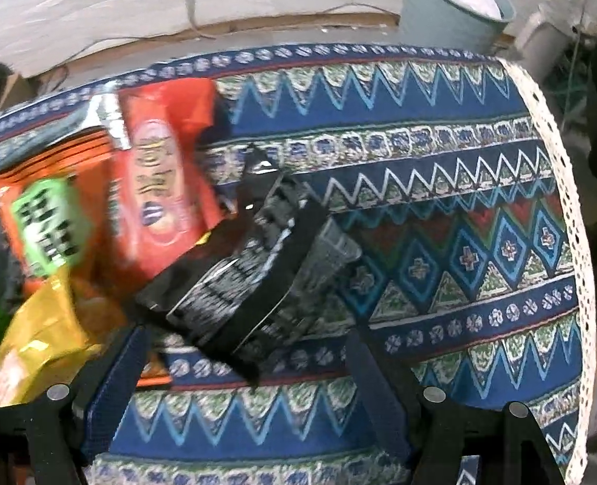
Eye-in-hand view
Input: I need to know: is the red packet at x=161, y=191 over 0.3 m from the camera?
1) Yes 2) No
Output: 2
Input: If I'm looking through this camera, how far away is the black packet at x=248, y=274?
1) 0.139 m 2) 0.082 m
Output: 1
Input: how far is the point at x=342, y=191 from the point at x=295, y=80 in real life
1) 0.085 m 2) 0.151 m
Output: 1
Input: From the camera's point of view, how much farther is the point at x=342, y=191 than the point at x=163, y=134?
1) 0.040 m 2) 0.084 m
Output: 1
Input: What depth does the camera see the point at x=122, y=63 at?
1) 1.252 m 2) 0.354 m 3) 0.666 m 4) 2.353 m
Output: 3
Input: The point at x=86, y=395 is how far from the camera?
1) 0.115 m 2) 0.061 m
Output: 2
